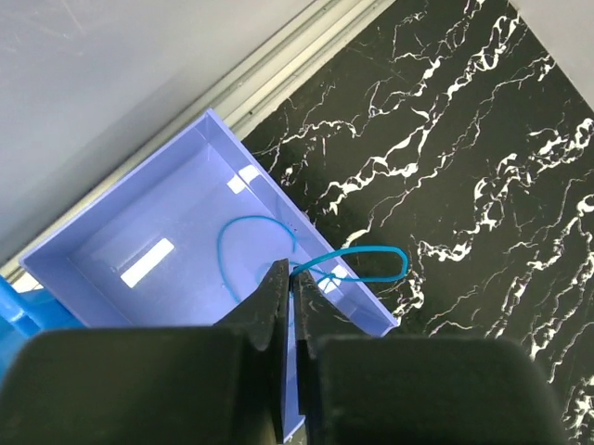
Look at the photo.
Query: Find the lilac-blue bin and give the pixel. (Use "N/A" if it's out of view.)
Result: 139,241
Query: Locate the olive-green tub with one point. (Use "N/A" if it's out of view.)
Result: N/A
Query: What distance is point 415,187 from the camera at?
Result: 386 millimeters
